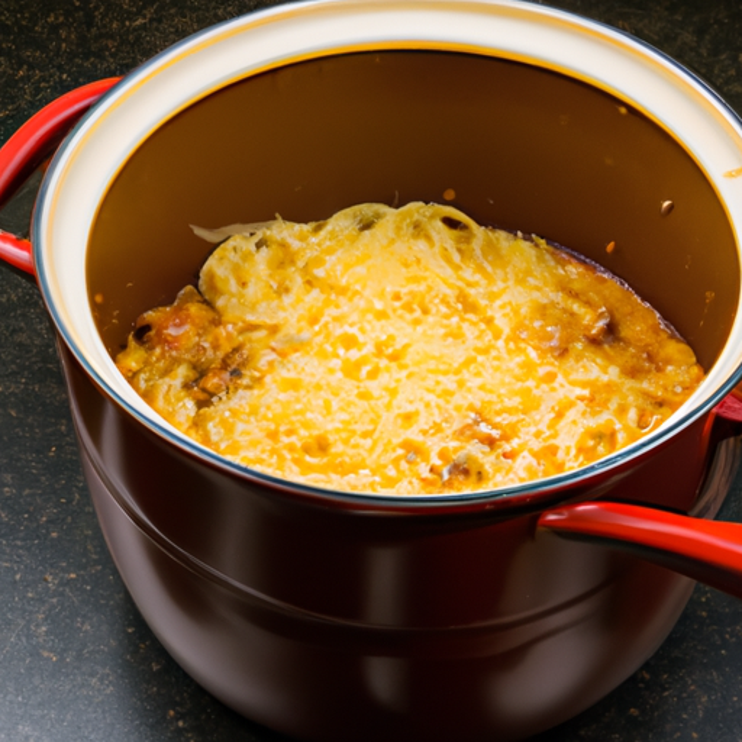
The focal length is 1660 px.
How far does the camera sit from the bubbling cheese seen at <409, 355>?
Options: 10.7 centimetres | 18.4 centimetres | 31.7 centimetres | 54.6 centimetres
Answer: 54.6 centimetres
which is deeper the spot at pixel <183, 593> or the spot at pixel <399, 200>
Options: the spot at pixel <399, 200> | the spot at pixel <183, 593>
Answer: the spot at pixel <399, 200>
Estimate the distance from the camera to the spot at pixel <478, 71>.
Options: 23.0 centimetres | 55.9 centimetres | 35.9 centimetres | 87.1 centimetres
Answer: 55.9 centimetres
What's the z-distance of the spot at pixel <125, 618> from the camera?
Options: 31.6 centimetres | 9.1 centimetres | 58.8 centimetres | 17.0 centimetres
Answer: 58.8 centimetres
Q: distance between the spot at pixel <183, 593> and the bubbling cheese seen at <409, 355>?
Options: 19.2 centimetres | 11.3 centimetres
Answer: 11.3 centimetres
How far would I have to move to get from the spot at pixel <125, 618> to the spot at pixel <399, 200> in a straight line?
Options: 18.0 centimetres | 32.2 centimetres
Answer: 18.0 centimetres
